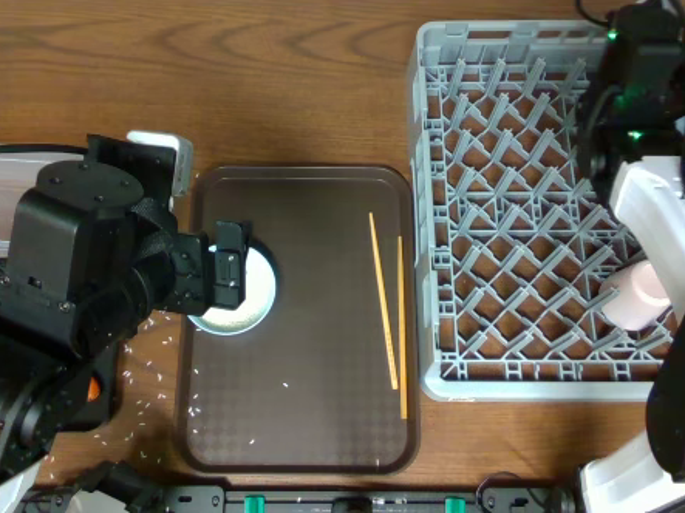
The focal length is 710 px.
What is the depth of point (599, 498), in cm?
65.2
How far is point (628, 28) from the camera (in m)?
0.612
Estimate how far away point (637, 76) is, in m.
0.613
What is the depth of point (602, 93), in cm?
65.5
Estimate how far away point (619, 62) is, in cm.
63.0
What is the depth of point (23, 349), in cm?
36.6
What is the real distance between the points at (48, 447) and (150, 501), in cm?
32.5
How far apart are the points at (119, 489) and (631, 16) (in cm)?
65.0
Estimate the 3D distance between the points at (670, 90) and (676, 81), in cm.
1.3
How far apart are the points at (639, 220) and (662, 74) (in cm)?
13.6
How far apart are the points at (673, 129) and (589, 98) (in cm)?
7.9
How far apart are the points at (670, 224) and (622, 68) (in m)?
0.170
